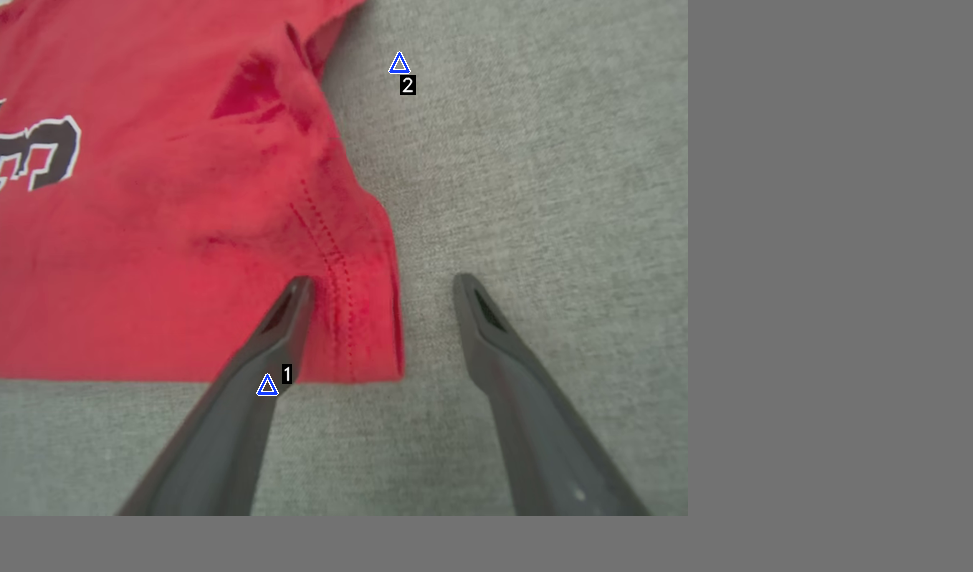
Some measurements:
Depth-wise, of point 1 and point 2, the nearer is point 1.
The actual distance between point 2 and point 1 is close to 0.110 metres.
